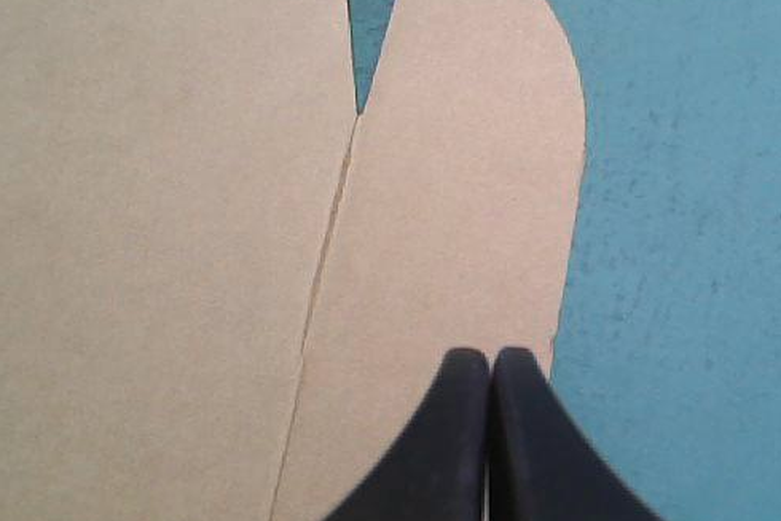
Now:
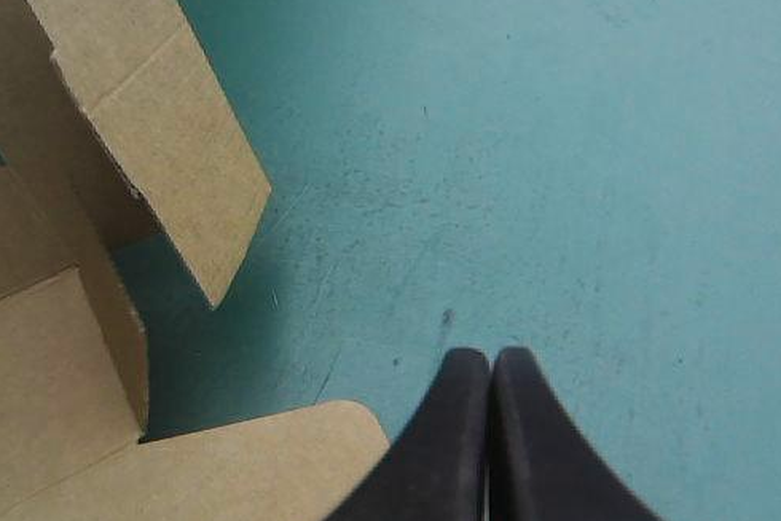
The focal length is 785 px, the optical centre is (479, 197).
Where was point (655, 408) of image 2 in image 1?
[746, 278]
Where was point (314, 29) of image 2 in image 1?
out of view
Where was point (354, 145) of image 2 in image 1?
out of view
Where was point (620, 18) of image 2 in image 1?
out of view
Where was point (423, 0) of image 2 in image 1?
out of view
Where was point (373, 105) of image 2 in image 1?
out of view
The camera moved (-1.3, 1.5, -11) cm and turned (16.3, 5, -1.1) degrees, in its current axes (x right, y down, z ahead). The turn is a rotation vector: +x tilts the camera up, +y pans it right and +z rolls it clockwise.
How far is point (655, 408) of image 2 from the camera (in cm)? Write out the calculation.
Match in image 1: (746, 278)
Lens distortion: small
Without the rotation = (746, 278) rotated by (-16.3, -5, 1.1) degrees = (684, 517)
Parallax in y = 517 - 408 = 109 px
Pixels from centre = 517 - 197 = 320 px
Depth = (focal length × move down - pixels from centre × move ahead) / parallax = (785 × 1.5 - 320 × (-11)) / 109 = (1177.5 - (-3520)) / 109 = 4697.5 / 109 = 43.1 cm
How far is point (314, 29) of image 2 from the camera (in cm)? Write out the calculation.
Match in image 1: out of view, so can't triangulate
Depth ≈ 53.5 cm
